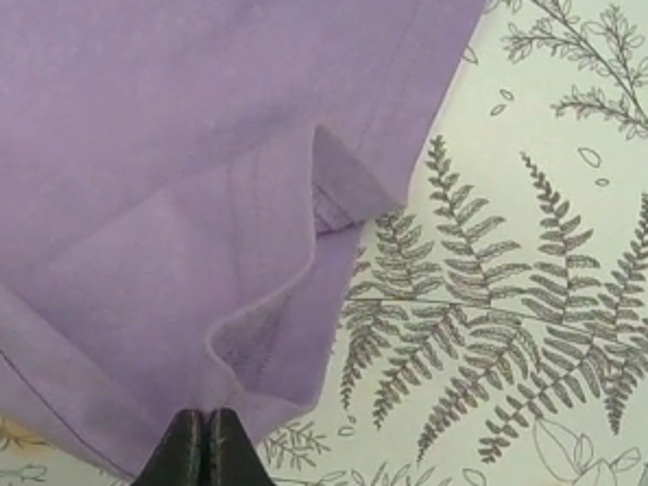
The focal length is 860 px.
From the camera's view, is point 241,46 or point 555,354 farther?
point 555,354

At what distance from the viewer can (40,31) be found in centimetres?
24.7

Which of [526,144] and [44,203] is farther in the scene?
[526,144]

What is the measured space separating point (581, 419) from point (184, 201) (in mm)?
149

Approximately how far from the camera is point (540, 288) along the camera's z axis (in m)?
0.285

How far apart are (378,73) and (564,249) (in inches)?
3.24

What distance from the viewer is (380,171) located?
0.269 metres

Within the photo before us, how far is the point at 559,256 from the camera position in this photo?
28.6cm

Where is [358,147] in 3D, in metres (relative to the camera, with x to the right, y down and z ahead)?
(0.010, -0.029, 0.268)

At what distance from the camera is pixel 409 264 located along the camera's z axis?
27.5cm

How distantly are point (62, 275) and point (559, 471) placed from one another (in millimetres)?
173

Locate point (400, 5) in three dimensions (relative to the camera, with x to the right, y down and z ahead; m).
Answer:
(0.022, -0.071, 0.270)

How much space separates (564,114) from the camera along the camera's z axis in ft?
0.932

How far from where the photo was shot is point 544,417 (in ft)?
0.941

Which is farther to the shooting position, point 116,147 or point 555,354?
point 555,354

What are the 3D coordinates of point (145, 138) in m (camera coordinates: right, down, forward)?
(-0.053, -0.031, 0.253)

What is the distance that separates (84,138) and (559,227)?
0.497ft

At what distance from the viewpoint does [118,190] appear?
9.80 inches

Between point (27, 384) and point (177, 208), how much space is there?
0.070 metres

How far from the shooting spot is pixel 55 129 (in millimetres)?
246

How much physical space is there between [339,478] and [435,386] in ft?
0.139
